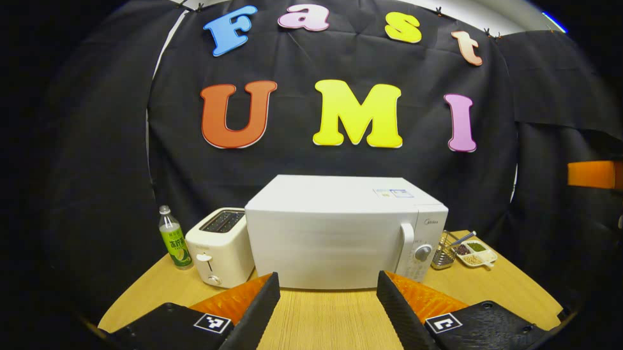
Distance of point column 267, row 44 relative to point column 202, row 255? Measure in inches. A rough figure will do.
The distance is about 34 inches.

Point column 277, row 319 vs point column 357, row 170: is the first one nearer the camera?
yes

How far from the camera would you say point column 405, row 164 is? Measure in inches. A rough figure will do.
I'd estimate 29 inches.

